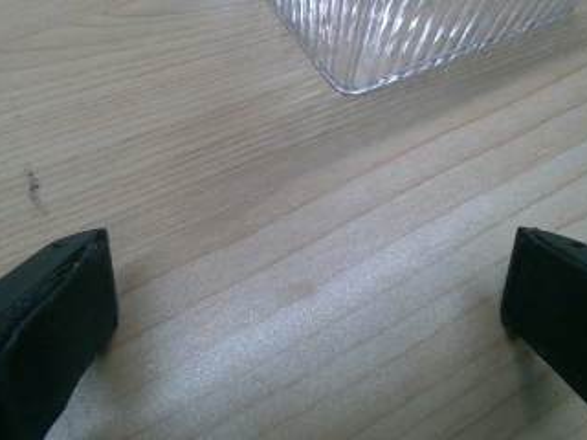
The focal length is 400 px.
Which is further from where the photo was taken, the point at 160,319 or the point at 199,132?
the point at 199,132

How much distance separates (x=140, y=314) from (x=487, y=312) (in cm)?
9.0

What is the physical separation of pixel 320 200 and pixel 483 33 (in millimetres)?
87

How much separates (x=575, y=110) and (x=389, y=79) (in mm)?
62

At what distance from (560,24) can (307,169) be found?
0.12m

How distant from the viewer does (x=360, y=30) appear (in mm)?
118

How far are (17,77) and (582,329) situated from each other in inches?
6.73

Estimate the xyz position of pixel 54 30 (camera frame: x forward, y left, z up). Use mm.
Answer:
(140, 88, 70)

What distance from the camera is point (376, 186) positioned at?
12.1cm

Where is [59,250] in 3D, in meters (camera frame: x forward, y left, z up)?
(0.071, 0.043, -0.006)

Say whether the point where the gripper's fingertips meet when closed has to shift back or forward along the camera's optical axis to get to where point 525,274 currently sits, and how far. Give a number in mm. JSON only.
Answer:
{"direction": "back", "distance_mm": 28}

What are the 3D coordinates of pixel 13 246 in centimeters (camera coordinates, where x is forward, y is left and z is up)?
(10.4, 7.7, -0.7)

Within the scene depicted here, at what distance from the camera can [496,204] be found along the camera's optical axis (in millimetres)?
121

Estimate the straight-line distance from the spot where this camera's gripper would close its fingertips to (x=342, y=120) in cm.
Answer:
4.6

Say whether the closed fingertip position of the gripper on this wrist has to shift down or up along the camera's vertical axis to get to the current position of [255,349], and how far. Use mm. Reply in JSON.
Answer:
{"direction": "down", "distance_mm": 25}

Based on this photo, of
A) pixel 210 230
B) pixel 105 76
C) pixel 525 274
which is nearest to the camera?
pixel 525 274

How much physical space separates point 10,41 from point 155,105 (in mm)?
64

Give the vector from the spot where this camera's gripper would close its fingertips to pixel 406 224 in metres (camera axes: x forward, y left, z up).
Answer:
(0.002, -0.030, 0.006)

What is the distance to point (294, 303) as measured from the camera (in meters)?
0.10

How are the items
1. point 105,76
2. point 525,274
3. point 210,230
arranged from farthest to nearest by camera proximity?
1. point 105,76
2. point 210,230
3. point 525,274

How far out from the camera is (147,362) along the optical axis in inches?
3.74

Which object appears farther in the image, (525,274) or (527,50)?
(527,50)

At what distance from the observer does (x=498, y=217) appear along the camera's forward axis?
4.68 inches

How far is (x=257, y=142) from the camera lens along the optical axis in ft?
0.41

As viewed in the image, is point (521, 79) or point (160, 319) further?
point (521, 79)

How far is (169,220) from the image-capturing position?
111 millimetres

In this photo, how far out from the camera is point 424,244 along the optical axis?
11.3cm
